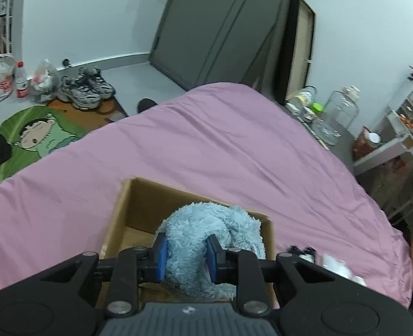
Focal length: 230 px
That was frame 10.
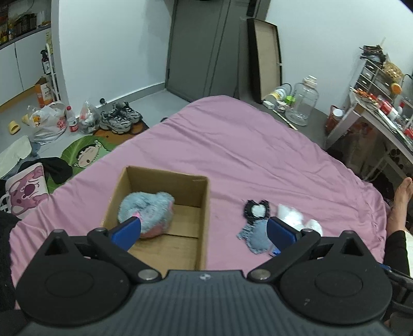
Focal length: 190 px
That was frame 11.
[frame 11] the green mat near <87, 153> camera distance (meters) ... 1.010
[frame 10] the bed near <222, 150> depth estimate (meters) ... 0.423
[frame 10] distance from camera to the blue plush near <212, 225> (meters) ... 0.139
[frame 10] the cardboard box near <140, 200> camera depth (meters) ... 0.228
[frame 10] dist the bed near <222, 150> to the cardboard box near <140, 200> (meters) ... 0.226
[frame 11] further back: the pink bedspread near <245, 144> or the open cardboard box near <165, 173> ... pink bedspread
